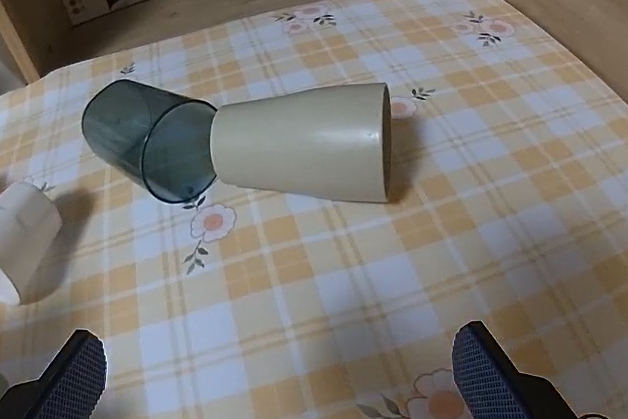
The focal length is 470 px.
### If this image were shown on a transparent display and viewed from its back, is the beige cup at <321, 141> to the right or left of the white cup at <2, 243>?
left

### If the white cup at <2, 243> were pushed sideways until it fit snugly against the beige cup at <321, 141>, which way would it travel in the photo, right or left?
right

